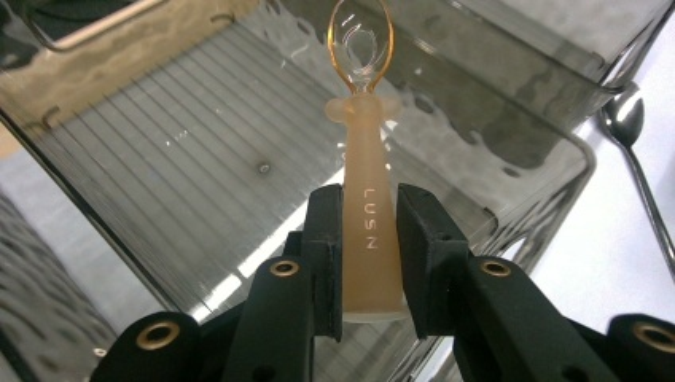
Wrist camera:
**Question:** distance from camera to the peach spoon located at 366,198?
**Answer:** Roughly 100 millimetres.

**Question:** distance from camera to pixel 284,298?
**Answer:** Roughly 62 millimetres.

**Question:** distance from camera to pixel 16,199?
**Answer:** Roughly 191 millimetres.

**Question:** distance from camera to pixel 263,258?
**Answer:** Roughly 188 millimetres.

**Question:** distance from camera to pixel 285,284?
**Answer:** Roughly 66 millimetres.

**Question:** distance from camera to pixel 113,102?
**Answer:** Roughly 226 millimetres.

